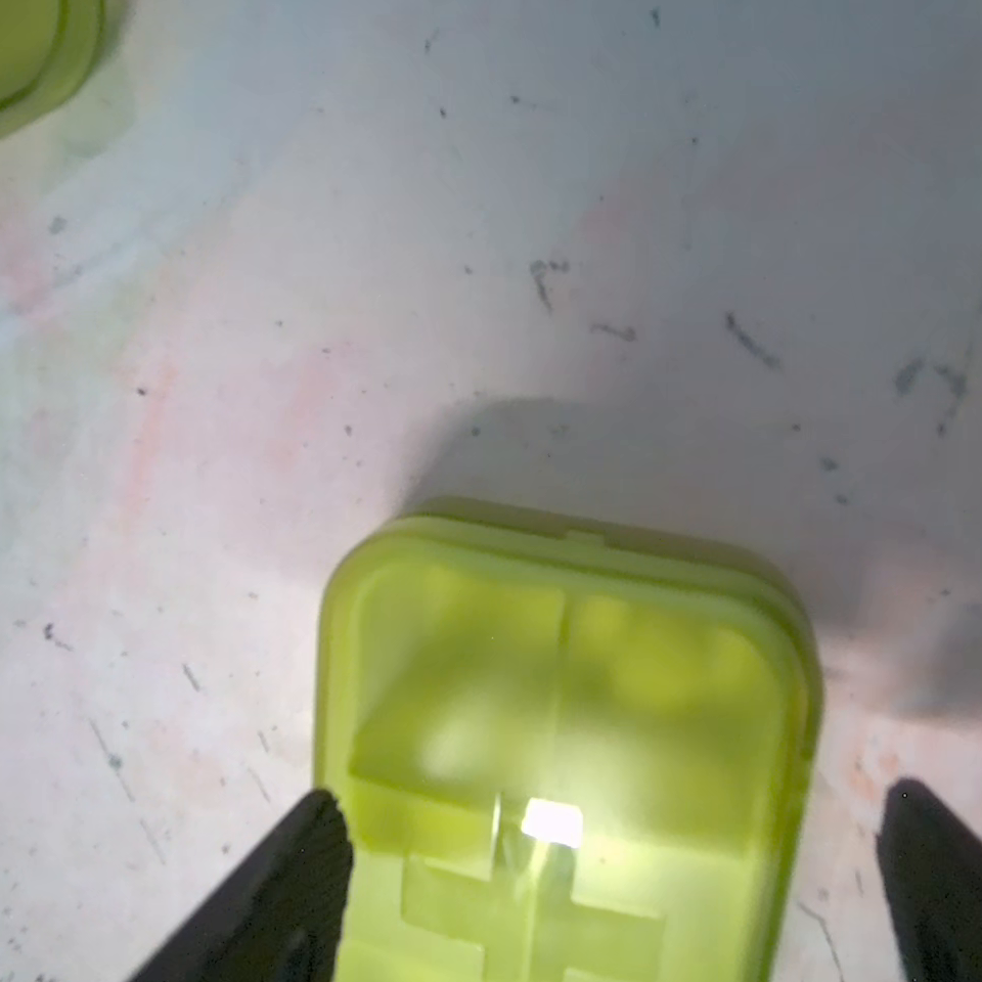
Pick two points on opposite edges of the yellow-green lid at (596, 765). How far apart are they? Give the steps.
Physical span ≈ 7.3 cm
Edges: (316, 765), (810, 765)
Span in the image = 810 - 316 = 494 px
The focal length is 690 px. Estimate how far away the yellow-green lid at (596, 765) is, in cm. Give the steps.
Depth = focal length · physical span / span in the image = 690 · 7.3 / 494 = 10.2 cm
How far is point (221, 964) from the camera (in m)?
0.066
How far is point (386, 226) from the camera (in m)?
0.105
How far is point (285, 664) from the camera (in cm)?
12.4
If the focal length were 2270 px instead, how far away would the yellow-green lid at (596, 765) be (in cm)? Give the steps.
Depth = focal length · physical span / span in the image = 2270 · 7.3 / 494 = 33.5 cm
